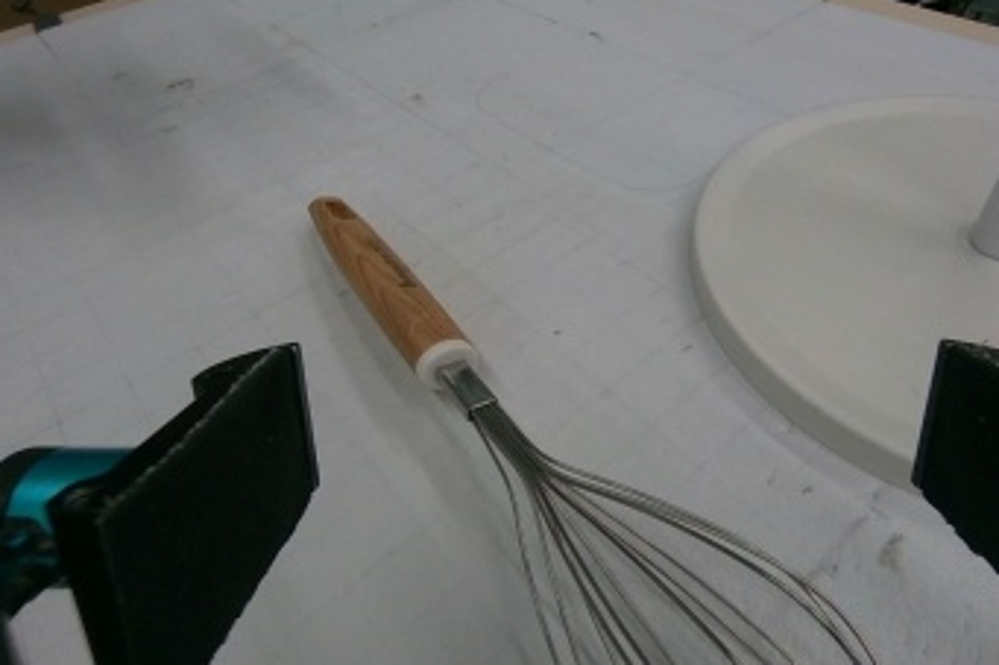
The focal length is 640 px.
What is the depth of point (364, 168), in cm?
30.4
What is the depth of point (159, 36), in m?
0.440
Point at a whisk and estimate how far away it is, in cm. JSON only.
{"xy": [651, 625], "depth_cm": 15.6}
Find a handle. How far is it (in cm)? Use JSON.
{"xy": [423, 332], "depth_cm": 19.3}
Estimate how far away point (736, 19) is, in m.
0.386
